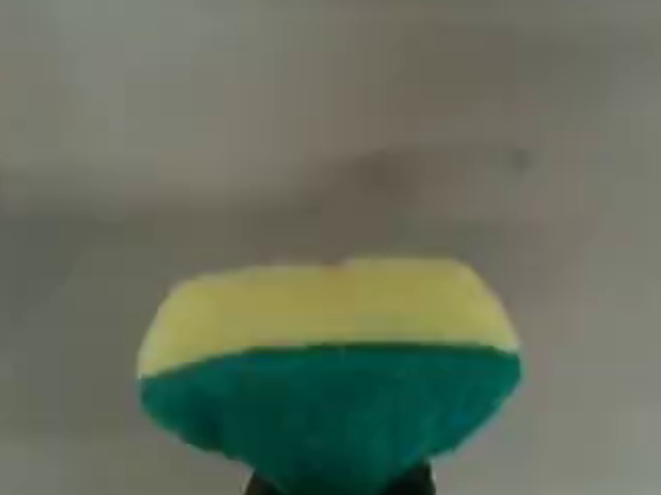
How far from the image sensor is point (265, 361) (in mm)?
135

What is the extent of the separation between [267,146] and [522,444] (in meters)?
0.148

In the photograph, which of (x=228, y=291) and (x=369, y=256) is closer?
(x=228, y=291)

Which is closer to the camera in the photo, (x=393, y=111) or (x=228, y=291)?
(x=228, y=291)

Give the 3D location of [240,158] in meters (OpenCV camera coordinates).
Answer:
(-0.026, -0.026, 0.237)

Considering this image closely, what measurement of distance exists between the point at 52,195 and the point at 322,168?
82mm

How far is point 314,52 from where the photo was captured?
0.220 m

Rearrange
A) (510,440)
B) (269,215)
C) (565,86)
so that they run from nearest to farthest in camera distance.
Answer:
(565,86), (269,215), (510,440)

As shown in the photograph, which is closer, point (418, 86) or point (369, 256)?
point (418, 86)

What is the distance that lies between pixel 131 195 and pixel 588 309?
0.151 meters

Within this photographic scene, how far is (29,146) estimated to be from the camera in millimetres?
236

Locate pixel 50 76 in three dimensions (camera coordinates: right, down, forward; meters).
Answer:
(-0.077, -0.047, 0.226)

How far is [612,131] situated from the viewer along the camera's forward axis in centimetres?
22.8

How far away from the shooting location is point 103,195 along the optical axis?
0.244 metres

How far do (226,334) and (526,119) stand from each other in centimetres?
12.6

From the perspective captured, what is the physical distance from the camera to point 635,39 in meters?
0.214

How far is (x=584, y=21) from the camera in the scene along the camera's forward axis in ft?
0.698

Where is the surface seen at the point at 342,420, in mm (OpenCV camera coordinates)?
(2, 29, 131)

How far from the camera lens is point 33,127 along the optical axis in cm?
23.3

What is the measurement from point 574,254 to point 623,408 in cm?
7.1

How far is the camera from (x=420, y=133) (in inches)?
9.08

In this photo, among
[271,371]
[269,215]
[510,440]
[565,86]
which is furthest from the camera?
[510,440]

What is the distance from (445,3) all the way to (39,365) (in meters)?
0.179
